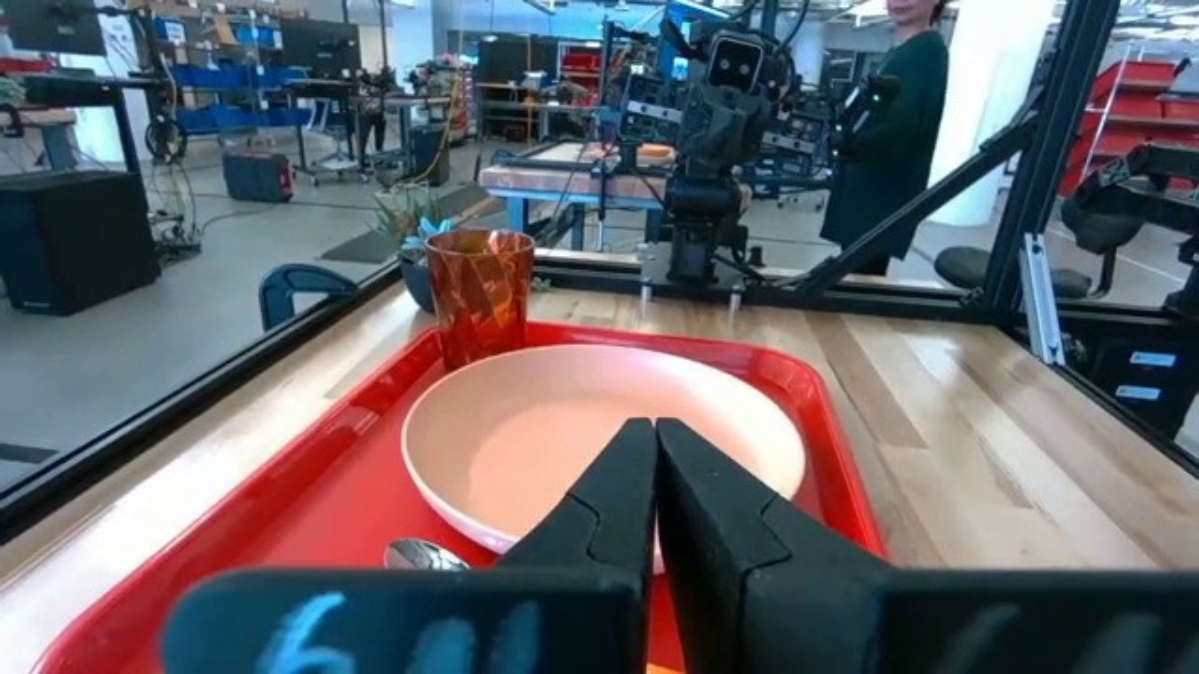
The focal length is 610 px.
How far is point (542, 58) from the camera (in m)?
4.896
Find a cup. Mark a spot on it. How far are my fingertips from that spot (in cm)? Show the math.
Where the fingertips would meet: pixel (659, 448), depth: about 11.0 cm
Cup: pixel (480, 291), depth: about 49.2 cm
Ahead = object depth - fingertip depth = 49.2 - 11.0 = 38.2 cm
Right of the fingertips: about -11.0 cm
Down from the fingertips: about -6.0 cm
Straight-line distance = sqrt(ahead^2 + right^2 + down^2) = sqrt(38.2^2 + (-11.0)^2 + (-6.0)^2) = 40.2 cm
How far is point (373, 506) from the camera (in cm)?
36.4
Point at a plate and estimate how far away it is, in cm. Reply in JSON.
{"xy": [534, 439], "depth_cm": 42.8}
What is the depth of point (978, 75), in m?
3.595
